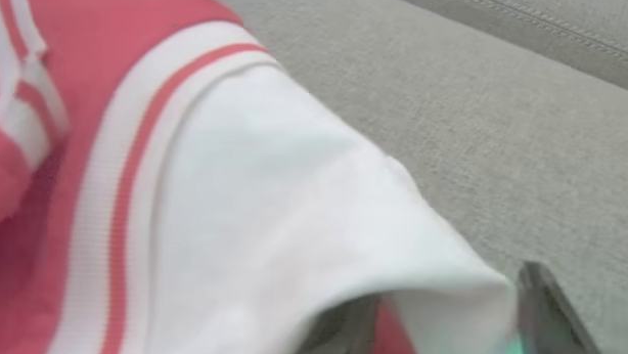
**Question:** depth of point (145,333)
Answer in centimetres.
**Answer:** 10.6 cm

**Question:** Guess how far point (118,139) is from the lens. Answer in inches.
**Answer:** 4.7 in

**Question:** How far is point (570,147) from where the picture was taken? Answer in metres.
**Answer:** 0.200 m

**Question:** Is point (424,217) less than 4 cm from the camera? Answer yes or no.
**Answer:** No

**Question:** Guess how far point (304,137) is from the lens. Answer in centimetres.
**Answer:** 11.7 cm

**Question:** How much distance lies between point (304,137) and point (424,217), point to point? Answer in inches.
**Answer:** 1.3 in

